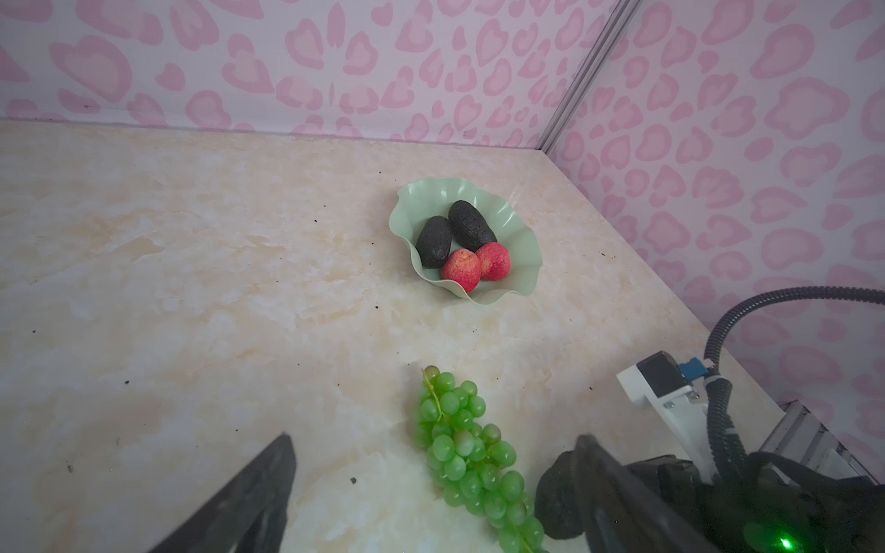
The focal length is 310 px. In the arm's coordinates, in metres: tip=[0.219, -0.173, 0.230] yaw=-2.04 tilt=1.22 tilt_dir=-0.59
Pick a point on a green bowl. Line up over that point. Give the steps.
Green bowl: pixel (428, 197)
Where the gripper would land: (342, 531)
Offset right in the image ≈ 0.053 m
Offset up in the image ≈ 0.377 m
Image right, in the arm's axes = (cos(yaw), sin(yaw)) = (cos(-2.04), sin(-2.04)) = (-0.452, -0.892)
Image up, in the arm's axes = (-sin(yaw), cos(yaw)) = (0.892, -0.452)
Move = offset right × image right + offset up × image up = 0.053 × (-0.452, -0.892) + 0.377 × (0.892, -0.452) = (0.312, -0.218) m
Target = tip + move = (0.219, -0.173) + (0.312, -0.218) = (0.531, -0.391) m
Distance to move = √(0.312² + (-0.218)²) = 0.381 m
Lined up before the move (within 0.02 m)? 0.381 ≥ 0.02, so no
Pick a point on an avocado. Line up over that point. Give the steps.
Avocado: pixel (434, 238)
Where the gripper would land: (342, 531)
Offset right in the image ≈ 0.062 m
Offset up in the image ≈ 0.293 m
Image right, in the arm's axes = (cos(yaw), sin(yaw)) = (cos(-2.04), sin(-2.04)) = (-0.452, -0.892)
Image up, in the arm's axes = (-sin(yaw), cos(yaw)) = (0.892, -0.452)
Move = offset right × image right + offset up × image up = 0.062 × (-0.452, -0.892) + 0.293 × (0.892, -0.452) = (0.233, -0.188) m
Target = tip + move = (0.219, -0.173) + (0.233, -0.188) = (0.452, -0.361) m
Distance to move = √(0.233² + (-0.188)²) = 0.299 m
Lined up before the move (within 0.02 m)? 0.299 ≥ 0.02, so no
